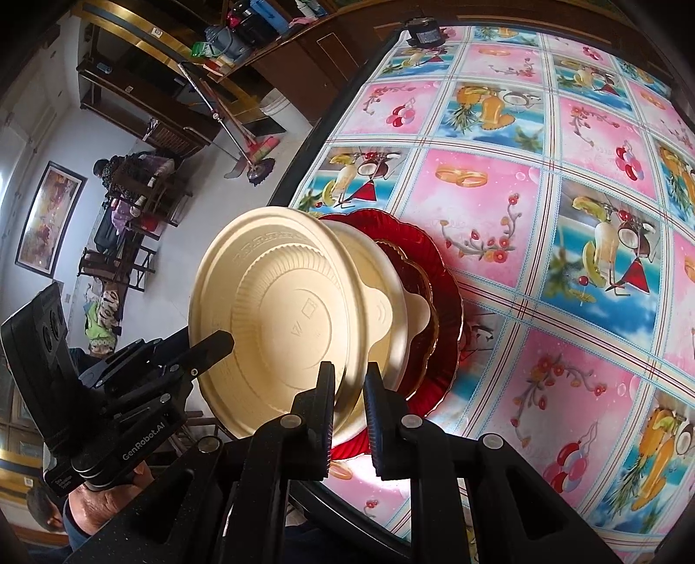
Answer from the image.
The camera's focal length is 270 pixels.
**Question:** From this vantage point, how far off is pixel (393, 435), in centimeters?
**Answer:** That's 7.5 cm.

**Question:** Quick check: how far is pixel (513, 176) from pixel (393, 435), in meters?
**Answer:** Close to 0.249 m.

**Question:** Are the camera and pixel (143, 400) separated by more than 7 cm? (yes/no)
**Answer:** Yes

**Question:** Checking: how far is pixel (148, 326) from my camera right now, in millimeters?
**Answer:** Estimated at 2357 mm.

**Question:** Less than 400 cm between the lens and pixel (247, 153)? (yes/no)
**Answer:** Yes

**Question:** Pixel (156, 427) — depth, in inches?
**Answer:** I'd estimate 4.0 in.

